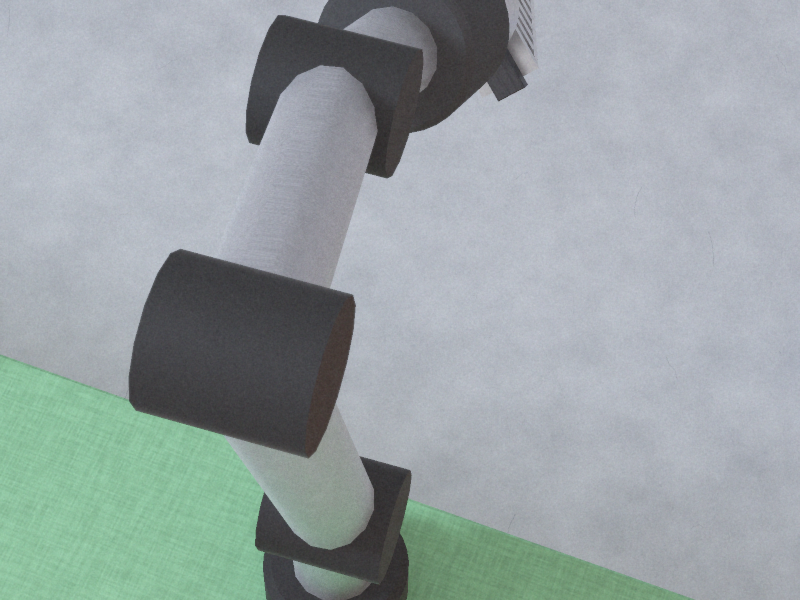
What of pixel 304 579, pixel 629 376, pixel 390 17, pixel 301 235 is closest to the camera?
pixel 301 235

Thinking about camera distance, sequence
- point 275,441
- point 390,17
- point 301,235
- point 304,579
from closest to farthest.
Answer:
point 275,441 → point 301,235 → point 390,17 → point 304,579

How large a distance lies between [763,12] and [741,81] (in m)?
0.09

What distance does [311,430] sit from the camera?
0.66 meters

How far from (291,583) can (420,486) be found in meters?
0.80

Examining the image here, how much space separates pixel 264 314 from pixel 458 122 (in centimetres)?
135.2

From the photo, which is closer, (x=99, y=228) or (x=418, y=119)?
(x=418, y=119)

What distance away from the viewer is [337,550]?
3.074 ft

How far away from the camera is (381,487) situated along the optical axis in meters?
0.94

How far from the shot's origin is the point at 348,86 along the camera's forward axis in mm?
809

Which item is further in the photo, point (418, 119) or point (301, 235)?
point (418, 119)

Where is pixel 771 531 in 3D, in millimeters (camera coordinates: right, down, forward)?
(307, 191, 1788)

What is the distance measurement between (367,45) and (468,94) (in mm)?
94

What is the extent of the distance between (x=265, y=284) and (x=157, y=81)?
54.11 inches

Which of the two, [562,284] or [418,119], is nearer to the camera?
[418,119]

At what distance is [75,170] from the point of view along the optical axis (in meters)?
1.96

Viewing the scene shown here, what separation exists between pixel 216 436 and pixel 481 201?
35.19 inches

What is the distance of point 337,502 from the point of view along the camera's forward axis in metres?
0.85

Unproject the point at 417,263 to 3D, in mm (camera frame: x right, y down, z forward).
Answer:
(15, -32, 1912)

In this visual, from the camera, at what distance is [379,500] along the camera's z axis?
0.93 m

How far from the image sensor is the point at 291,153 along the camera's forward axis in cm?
75.2

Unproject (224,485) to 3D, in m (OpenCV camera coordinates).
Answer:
(-0.087, 0.091, 1.067)

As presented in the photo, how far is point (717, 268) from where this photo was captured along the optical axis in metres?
1.91
